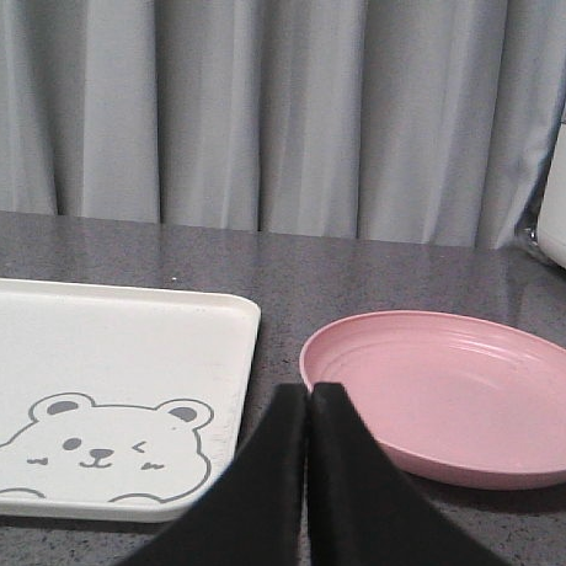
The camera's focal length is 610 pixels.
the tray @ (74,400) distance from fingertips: 0.288 m.
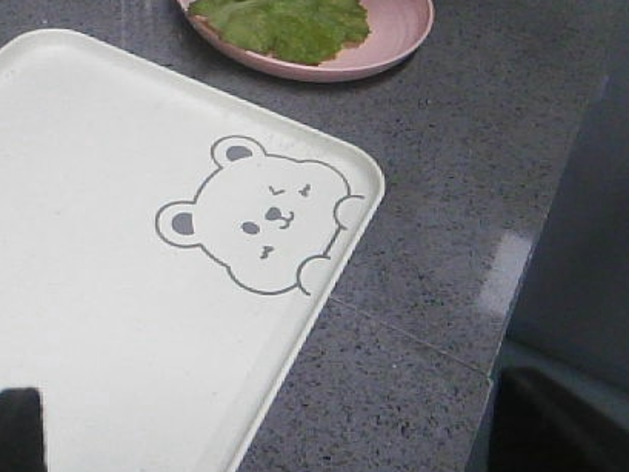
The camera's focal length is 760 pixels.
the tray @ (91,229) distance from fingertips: 0.320 m.
